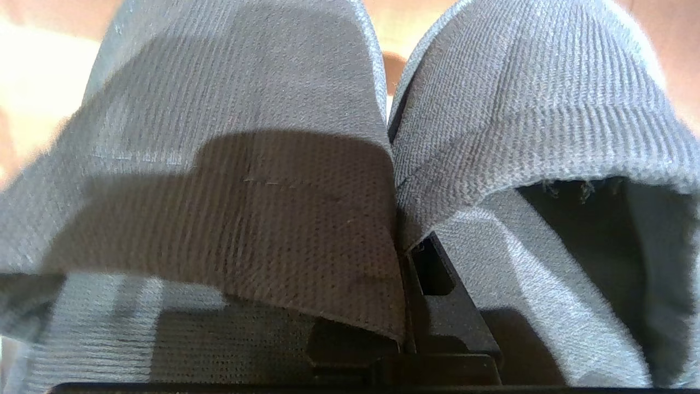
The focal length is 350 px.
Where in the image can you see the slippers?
(383,164)

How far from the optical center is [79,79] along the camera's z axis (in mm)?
488
